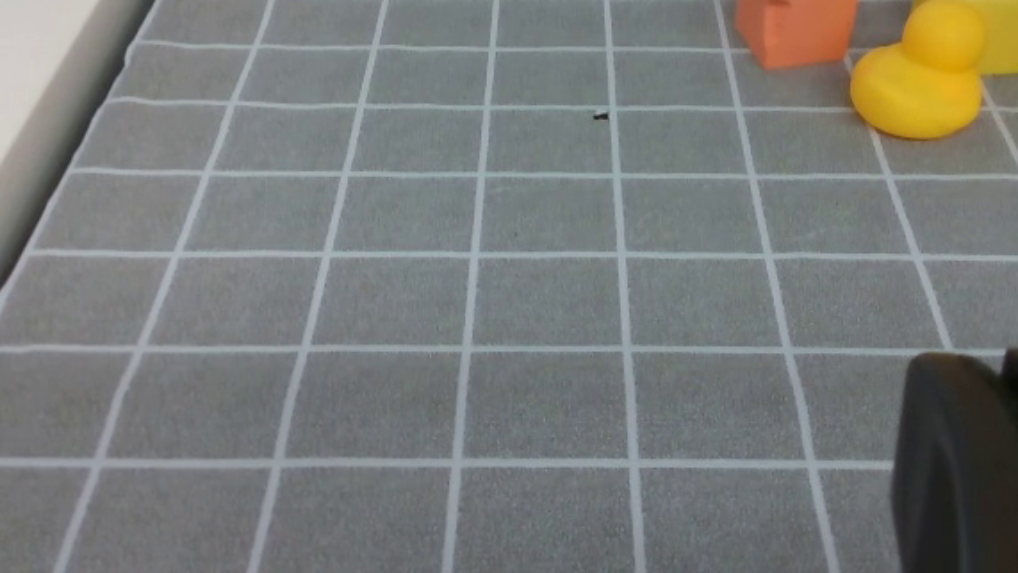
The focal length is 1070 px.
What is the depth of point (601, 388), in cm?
33.2
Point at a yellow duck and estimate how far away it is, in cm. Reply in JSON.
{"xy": [917, 90], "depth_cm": 41.4}
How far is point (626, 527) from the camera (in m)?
0.297
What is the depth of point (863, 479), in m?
0.308
